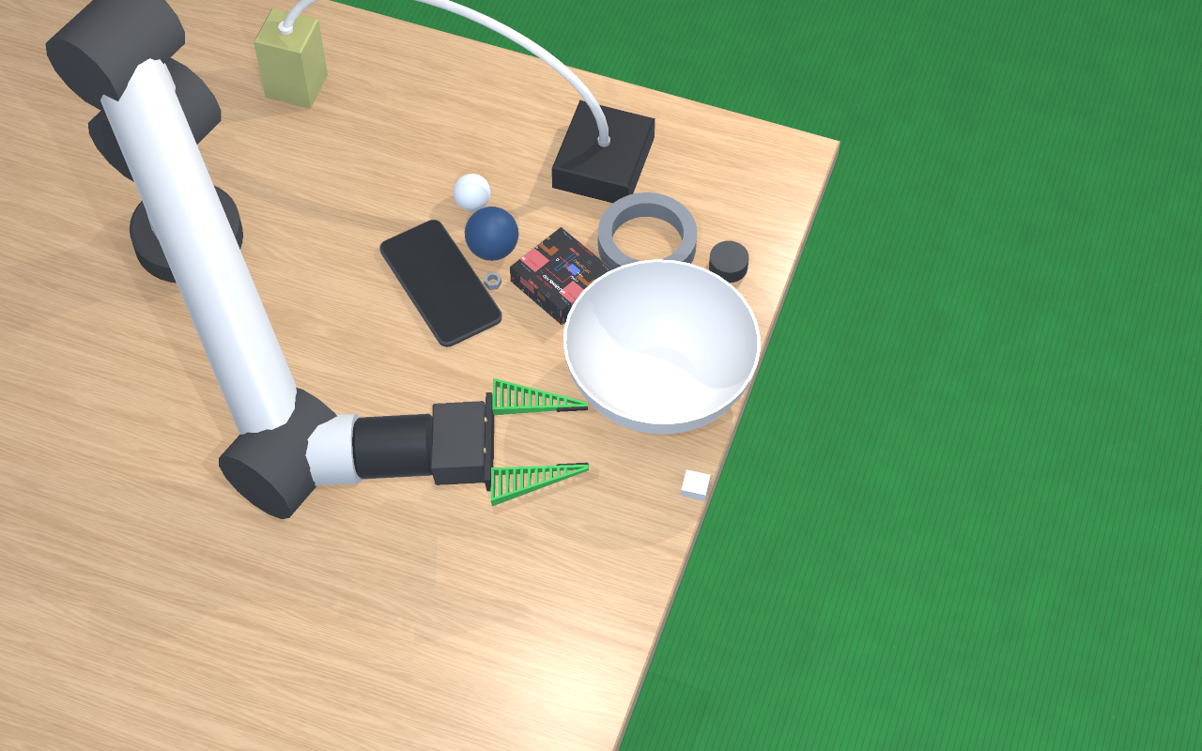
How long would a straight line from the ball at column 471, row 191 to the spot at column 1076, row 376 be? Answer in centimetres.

about 134 centimeters

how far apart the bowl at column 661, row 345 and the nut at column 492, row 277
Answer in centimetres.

about 20 centimeters

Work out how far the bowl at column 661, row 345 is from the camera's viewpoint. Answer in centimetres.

about 200 centimeters

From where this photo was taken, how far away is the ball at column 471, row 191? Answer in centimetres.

about 206 centimeters

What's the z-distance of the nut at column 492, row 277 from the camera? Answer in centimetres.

about 204 centimeters

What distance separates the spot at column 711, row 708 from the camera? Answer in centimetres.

about 275 centimeters

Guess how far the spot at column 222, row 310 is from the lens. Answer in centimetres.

about 182 centimeters

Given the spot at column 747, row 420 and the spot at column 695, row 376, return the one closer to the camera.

the spot at column 695, row 376

